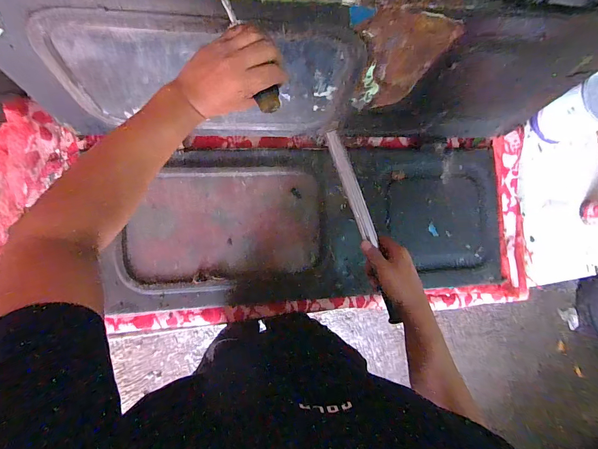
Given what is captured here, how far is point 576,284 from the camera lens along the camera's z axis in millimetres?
1539

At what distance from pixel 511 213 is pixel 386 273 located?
560 millimetres

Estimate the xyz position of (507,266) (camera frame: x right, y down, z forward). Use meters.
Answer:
(0.543, 0.109, 0.837)

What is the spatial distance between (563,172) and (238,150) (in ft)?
2.978

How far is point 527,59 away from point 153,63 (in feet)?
2.311

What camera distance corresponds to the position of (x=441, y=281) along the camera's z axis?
836 millimetres

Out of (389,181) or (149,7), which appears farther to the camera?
(389,181)

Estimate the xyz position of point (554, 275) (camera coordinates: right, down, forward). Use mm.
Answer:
(710, 142, 893)

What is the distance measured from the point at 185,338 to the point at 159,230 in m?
0.790

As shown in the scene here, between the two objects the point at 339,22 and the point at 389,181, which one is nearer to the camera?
the point at 339,22

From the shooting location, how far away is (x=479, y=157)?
84.1cm

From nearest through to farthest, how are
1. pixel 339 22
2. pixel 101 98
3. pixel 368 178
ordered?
pixel 339 22 < pixel 101 98 < pixel 368 178

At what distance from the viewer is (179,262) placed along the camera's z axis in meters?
0.700

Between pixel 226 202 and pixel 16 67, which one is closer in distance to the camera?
pixel 16 67

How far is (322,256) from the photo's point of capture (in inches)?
30.31

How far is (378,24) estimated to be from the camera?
17.63 inches

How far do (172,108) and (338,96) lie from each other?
13.11 inches

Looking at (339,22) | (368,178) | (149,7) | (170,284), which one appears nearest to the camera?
(149,7)

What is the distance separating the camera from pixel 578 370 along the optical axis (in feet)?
5.209

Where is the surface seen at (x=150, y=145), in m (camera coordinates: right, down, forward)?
(-0.169, -0.090, 0.365)

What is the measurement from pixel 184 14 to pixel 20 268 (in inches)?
13.40

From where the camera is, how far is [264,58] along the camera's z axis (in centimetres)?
34.2

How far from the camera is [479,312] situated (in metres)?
1.552
